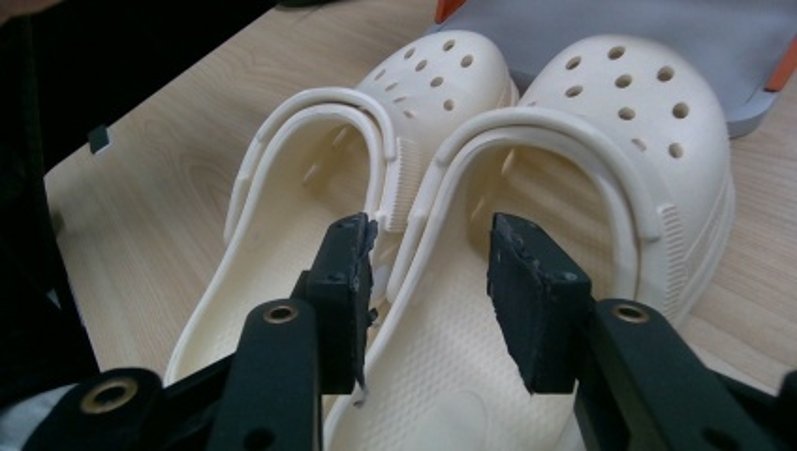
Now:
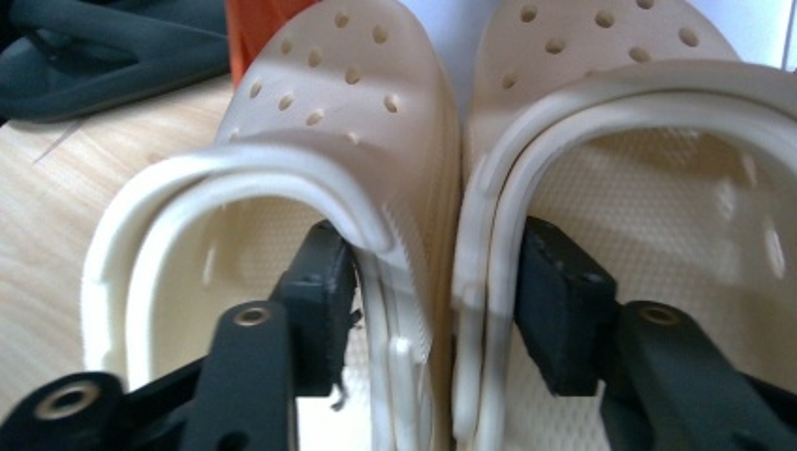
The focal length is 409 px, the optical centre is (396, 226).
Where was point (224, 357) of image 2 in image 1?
on the gripper
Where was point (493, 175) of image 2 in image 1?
moved
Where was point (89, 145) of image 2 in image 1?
[326, 16]
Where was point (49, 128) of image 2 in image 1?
[300, 9]
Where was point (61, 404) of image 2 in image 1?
on the gripper
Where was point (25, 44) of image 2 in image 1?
out of view
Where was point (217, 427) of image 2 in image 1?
on the gripper
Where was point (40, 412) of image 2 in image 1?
on the gripper
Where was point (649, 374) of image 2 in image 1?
on the gripper
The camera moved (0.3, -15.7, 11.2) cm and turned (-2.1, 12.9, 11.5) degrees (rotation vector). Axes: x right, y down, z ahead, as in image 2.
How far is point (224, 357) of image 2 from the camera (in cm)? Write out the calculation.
In image 1: it moves with the camera, so can't triangulate
Estimated depth ≈ 6.2 cm
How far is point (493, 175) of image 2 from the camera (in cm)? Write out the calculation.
In image 1: it moved, so can't triangulate
Estimated depth ≈ 8.3 cm
